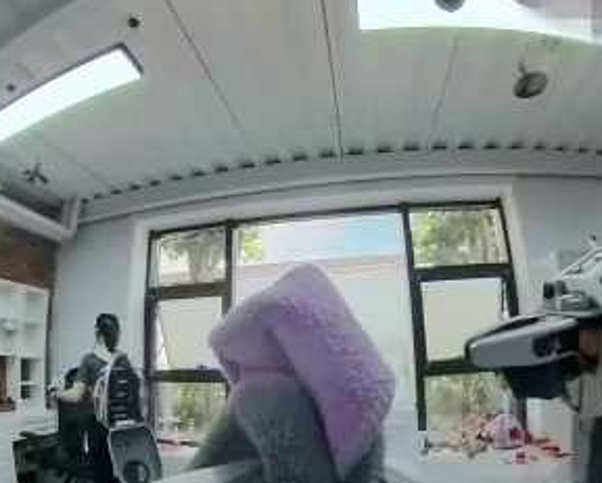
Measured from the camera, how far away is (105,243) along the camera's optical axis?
10.355 feet

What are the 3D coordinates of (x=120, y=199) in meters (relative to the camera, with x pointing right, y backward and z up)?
(-1.914, -3.154, 0.492)

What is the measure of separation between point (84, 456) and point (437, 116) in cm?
379.5

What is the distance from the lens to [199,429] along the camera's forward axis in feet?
8.659

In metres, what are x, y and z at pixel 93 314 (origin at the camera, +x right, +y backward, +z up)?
(-2.175, -2.894, -0.691)

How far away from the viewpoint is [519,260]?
2445 millimetres

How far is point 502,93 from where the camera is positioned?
1.967 meters

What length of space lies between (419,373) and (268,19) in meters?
2.737

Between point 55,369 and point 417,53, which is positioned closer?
point 417,53

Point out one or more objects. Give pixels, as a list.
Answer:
- purple cloth (308, 371)

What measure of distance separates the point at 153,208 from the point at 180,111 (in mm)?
1289

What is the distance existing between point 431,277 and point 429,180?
86.5 centimetres

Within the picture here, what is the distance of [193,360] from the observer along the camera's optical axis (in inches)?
114.21

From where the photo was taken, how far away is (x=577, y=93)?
1.807 meters

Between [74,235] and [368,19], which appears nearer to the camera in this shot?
[368,19]

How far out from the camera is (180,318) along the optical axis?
3.068m

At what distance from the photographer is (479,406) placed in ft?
7.447

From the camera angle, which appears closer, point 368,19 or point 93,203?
point 368,19
